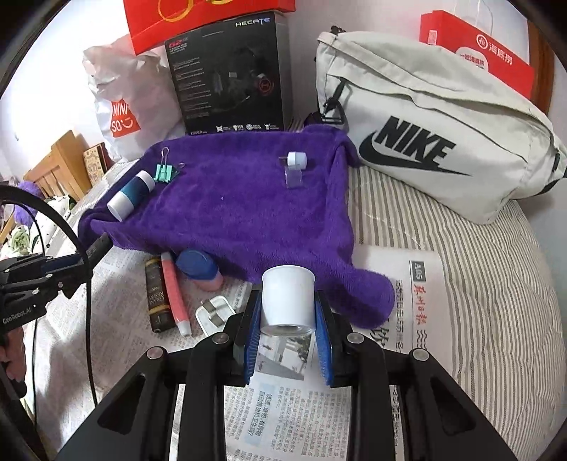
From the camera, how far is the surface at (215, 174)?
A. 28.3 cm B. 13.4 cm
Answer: A. 28.3 cm
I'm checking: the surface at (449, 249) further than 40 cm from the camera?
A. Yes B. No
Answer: B. No
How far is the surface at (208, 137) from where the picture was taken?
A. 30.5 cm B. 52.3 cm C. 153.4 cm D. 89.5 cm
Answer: A. 30.5 cm
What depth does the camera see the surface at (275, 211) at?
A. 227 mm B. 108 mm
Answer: A. 227 mm
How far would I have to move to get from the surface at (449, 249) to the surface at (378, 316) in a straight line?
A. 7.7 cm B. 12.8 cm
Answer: B. 12.8 cm
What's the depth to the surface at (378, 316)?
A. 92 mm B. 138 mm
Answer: B. 138 mm
